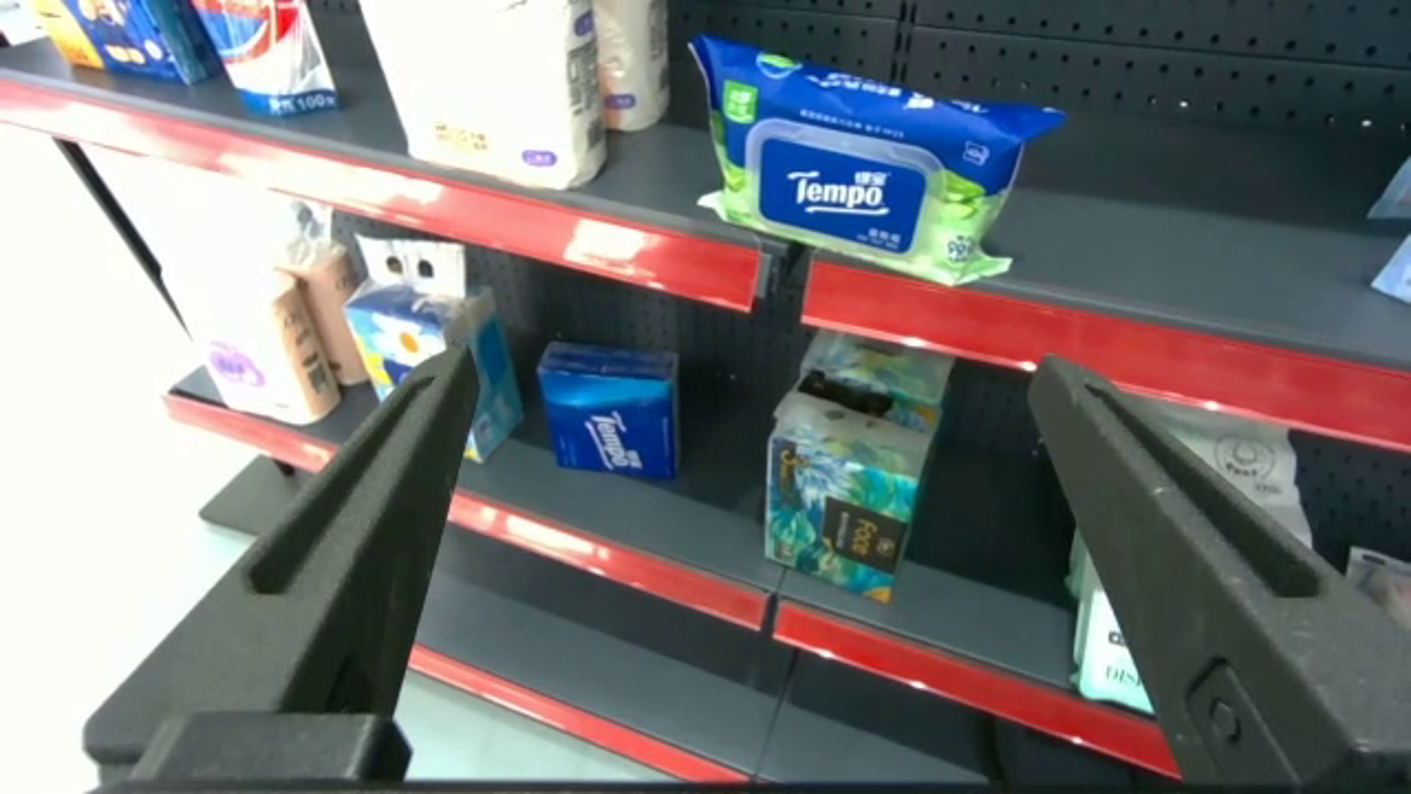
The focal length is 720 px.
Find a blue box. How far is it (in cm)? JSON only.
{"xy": [607, 409], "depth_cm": 80.1}
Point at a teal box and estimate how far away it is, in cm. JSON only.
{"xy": [849, 477], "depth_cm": 62.3}
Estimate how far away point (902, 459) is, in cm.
60.5
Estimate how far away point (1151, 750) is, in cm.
62.4
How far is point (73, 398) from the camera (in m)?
1.468
